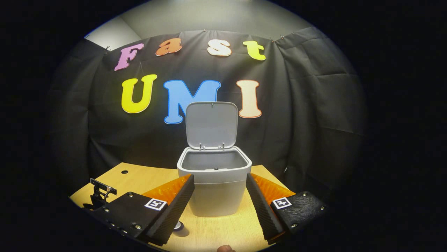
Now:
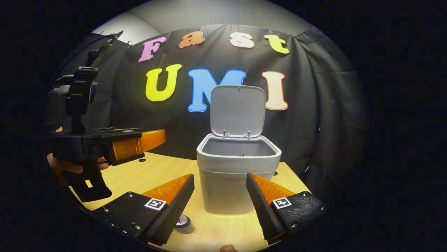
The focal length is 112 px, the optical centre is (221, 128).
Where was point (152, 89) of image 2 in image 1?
[128, 100]
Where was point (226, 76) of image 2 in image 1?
[201, 87]
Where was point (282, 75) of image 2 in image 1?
[256, 83]
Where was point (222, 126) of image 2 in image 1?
[198, 140]
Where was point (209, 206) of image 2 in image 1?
[196, 211]
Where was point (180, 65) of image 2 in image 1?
[156, 76]
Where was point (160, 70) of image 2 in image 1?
[135, 80]
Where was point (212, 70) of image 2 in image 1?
[188, 81]
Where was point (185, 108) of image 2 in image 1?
[162, 120]
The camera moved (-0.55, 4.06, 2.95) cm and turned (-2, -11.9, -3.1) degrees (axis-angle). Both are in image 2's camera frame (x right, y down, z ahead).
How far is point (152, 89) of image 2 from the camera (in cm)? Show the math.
Match in image 1: (128, 100)
Lens distortion: too large to triangulate
Estimated depth: about 63.1 cm
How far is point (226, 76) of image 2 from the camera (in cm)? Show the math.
Match in image 1: (201, 87)
Lens distortion: too large to triangulate
Estimated depth: about 59.4 cm
